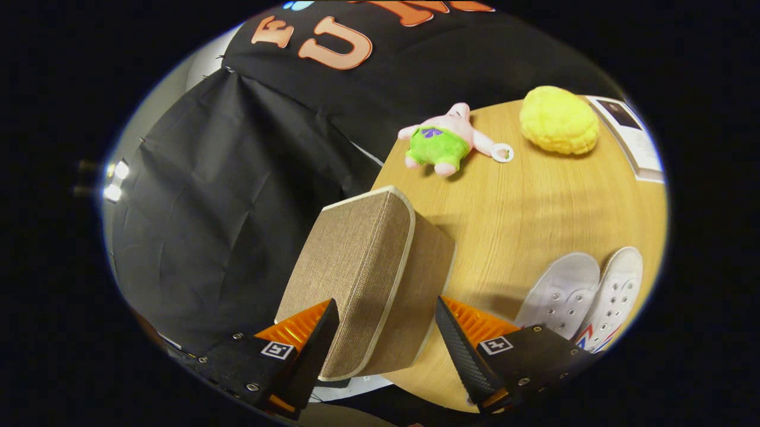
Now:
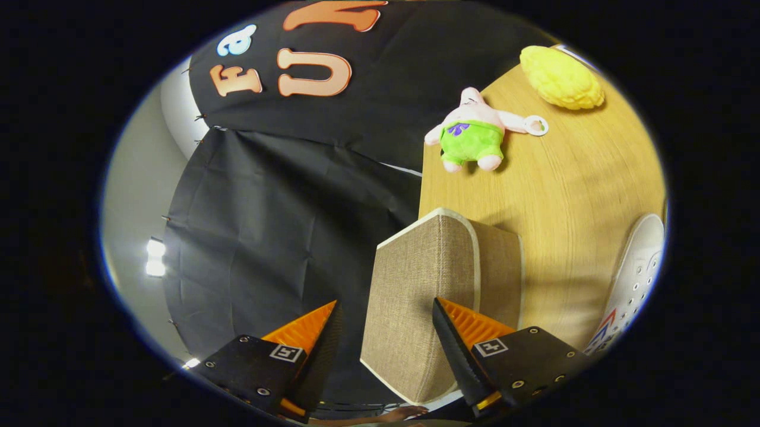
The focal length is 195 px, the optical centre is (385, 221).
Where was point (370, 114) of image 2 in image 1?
[364, 95]
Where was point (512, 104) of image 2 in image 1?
[492, 129]
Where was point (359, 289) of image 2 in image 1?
[286, 254]
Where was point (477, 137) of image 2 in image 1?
[443, 145]
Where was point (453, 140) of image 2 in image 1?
[421, 141]
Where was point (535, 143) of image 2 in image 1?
[494, 167]
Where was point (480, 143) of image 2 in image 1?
[444, 151]
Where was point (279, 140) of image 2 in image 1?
[272, 92]
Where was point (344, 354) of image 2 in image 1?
[257, 317]
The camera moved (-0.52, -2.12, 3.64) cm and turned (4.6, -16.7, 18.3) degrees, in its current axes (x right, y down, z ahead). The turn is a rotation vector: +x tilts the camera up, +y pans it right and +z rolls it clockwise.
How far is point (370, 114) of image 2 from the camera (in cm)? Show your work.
In image 1: (364, 95)
Lens distortion: too large to triangulate
Estimated depth ~ 73.8 cm
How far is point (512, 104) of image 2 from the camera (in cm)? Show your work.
In image 1: (492, 129)
Lens distortion: too large to triangulate
Estimated depth ~ 27.5 cm
